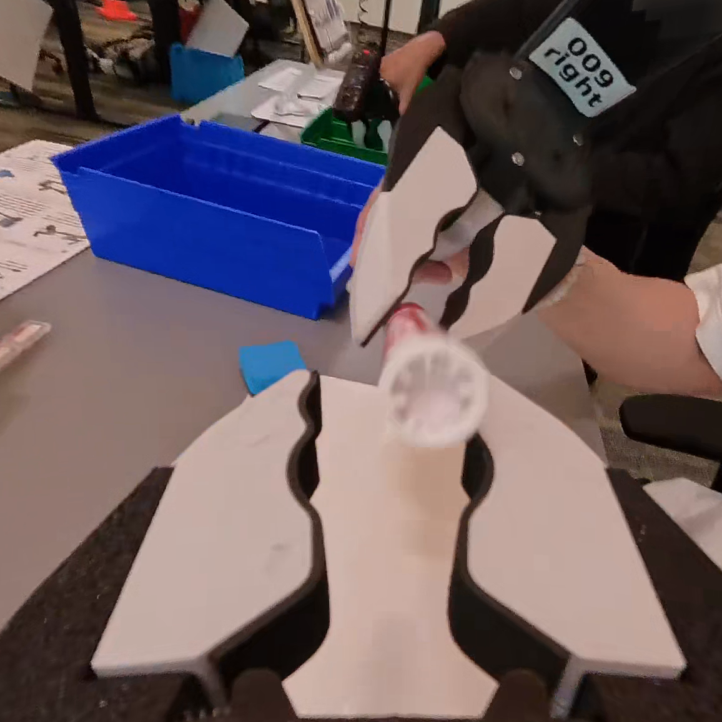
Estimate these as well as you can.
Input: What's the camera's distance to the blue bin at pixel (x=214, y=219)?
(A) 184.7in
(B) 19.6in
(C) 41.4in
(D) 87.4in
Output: (B) 19.6in
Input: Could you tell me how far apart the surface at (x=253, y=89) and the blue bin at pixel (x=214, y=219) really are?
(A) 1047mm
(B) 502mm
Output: (A) 1047mm
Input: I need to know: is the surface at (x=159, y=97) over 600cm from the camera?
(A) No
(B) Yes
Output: (A) No
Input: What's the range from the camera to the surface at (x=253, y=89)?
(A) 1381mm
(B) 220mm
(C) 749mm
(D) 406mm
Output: (A) 1381mm
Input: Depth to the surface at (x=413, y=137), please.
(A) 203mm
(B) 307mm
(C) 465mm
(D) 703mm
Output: (A) 203mm
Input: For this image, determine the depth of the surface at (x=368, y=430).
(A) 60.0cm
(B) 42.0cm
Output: (B) 42.0cm
